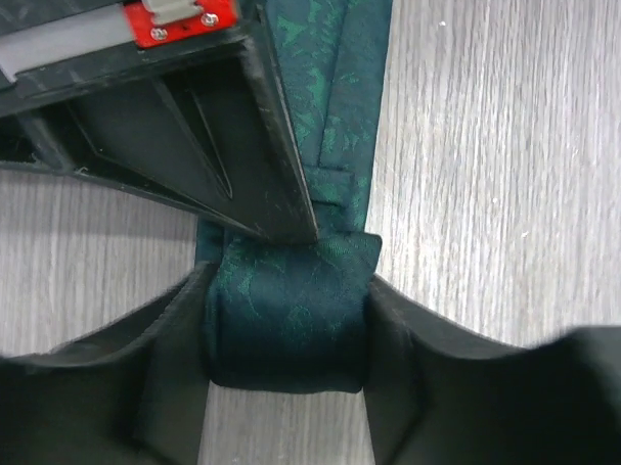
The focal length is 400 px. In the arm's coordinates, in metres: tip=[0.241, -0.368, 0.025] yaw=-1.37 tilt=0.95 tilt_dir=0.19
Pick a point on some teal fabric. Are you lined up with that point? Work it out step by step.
Teal fabric: at (328, 22)
Going straight down, the gripper lands at: (285, 274)
Gap right in the image ≈ 0.016 m
Gap up in the image ≈ 0.094 m
Image right, in the arm's axes = (cos(yaw), sin(yaw)) = (cos(-1.37), sin(-1.37)) = (0.199, -0.980)
Image up, in the arm's axes = (-sin(yaw), cos(yaw)) = (0.980, 0.199)
Move = gap right * image right + gap up * image up = 0.016 * (0.199, -0.980) + 0.094 * (0.980, 0.199) = (0.095, 0.003) m
Goal = tip + move = (0.241, -0.368) + (0.095, 0.003) = (0.336, -0.365) m
Distance to move = sqrt(0.095^2 + 0.003^2) = 0.095 m
Lined up (within 0.02 m)? 0.095 >= 0.02, so no
